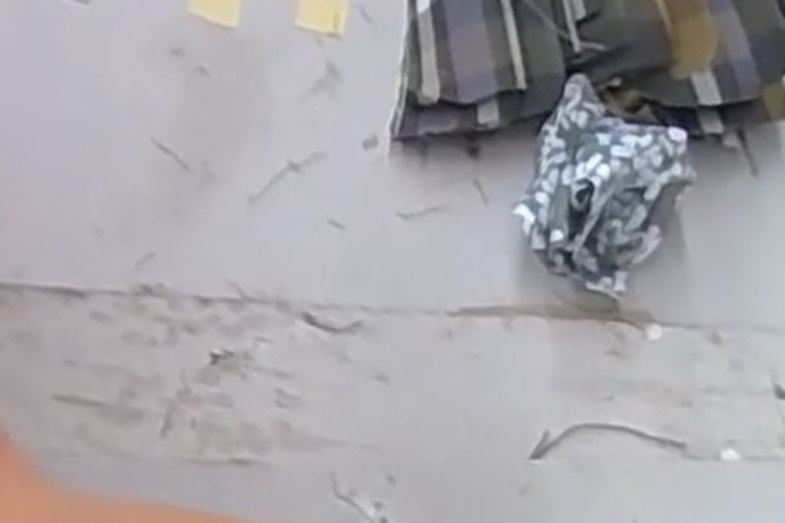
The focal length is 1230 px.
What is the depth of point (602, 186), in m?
0.273
